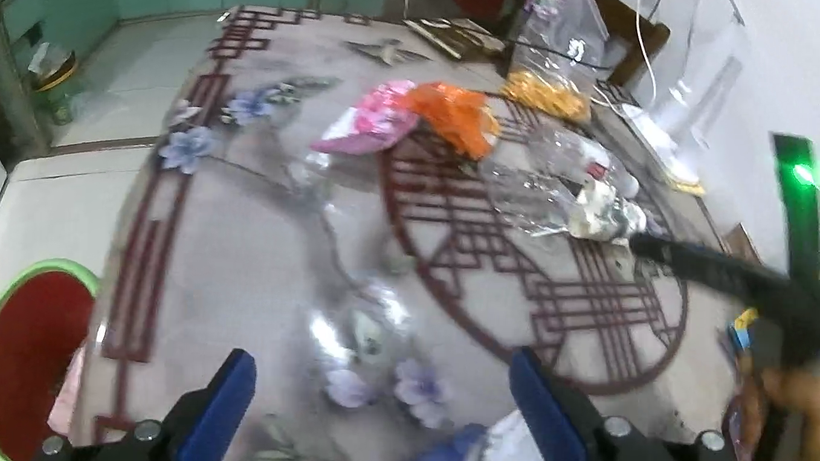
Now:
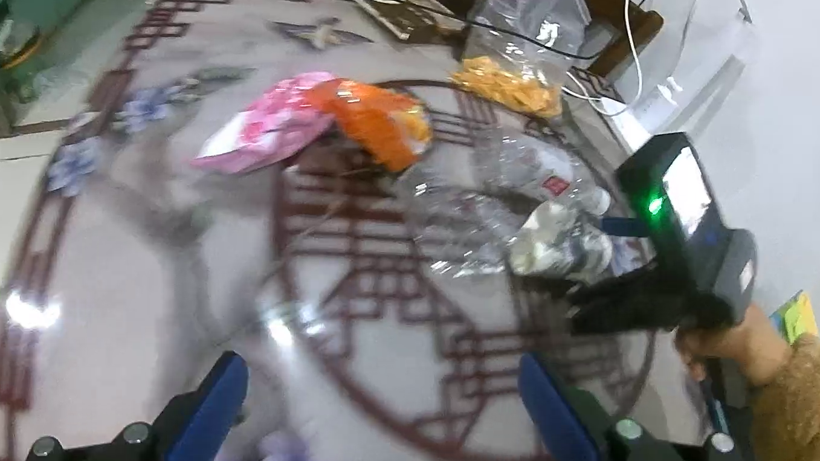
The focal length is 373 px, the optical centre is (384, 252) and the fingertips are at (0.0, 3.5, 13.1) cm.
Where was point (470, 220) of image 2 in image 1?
[536, 197]
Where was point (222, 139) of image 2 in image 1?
[340, 127]
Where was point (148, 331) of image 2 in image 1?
[285, 281]
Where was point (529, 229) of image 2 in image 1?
[580, 204]
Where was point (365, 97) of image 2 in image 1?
[457, 96]
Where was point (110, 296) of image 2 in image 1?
[243, 254]
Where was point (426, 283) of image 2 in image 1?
[509, 244]
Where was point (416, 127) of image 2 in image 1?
[492, 122]
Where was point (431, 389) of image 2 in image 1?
[525, 323]
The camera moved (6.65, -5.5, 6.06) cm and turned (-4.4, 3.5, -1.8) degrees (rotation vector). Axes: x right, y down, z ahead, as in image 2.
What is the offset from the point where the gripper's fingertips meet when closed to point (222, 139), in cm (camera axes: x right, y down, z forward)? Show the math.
In image 1: (340, 127)
Lens distortion: too large to triangulate
Depth ≈ 25.8 cm
Right of the camera ≈ -12.4 cm
Down from the camera ≈ -8.7 cm
Offset = (right, down, depth) - fingertips = (-12.4, -8.7, 25.8) - (0.0, 3.5, 13.1) = (-12.4, -12.2, 12.7) cm
Between the fingers? no
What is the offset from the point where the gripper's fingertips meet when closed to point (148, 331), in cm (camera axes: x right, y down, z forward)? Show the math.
In image 1: (285, 281)
Lens distortion: too large to triangulate
Depth ≈ 20.9 cm
Right of the camera ≈ -15.8 cm
Down from the camera ≈ 5.3 cm
Offset = (right, down, depth) - fingertips = (-15.8, 5.3, 20.9) - (0.0, 3.5, 13.1) = (-15.8, 1.8, 7.8) cm
Between the fingers? no
